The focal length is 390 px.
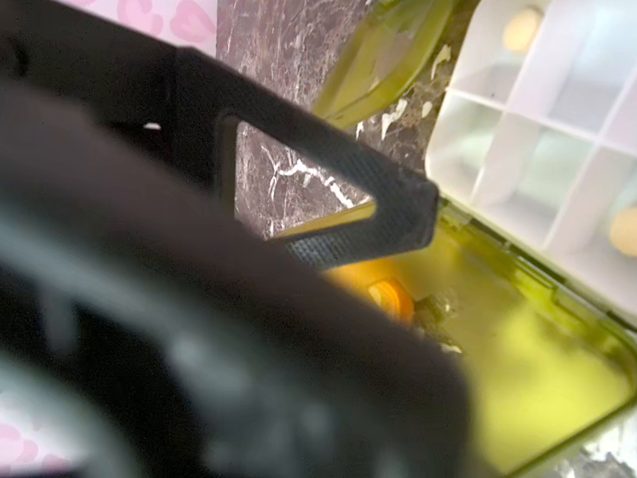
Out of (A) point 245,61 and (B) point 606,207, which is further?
(A) point 245,61

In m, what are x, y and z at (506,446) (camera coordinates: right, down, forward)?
(0.065, 0.067, 0.135)

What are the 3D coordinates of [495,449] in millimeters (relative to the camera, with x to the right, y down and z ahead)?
(63, 70, 140)

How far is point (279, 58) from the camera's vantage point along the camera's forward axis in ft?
1.058

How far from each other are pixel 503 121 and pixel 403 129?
0.200 ft

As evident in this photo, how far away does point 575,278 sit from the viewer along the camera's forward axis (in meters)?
0.106

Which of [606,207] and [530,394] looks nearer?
[606,207]

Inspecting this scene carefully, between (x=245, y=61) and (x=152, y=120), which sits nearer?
(x=152, y=120)

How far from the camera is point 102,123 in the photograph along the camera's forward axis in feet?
0.307

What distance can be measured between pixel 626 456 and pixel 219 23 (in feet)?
1.769

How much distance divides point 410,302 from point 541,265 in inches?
2.34

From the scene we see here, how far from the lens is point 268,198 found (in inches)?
13.56

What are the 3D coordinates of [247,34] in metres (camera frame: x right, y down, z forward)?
(-0.072, -0.190, 0.397)

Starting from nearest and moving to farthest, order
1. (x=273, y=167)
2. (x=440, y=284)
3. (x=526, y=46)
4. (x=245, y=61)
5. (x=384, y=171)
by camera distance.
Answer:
1. (x=384, y=171)
2. (x=526, y=46)
3. (x=440, y=284)
4. (x=273, y=167)
5. (x=245, y=61)

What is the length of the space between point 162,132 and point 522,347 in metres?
0.130

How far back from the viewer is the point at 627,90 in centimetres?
9.2

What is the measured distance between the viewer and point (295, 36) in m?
0.297

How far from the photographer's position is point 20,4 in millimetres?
70

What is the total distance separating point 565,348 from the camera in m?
0.119

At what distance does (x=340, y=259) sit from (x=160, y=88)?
0.066 m

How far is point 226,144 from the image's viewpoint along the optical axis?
0.371 feet

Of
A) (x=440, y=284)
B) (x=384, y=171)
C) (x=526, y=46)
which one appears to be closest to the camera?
(x=384, y=171)

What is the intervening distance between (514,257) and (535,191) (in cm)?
2.1
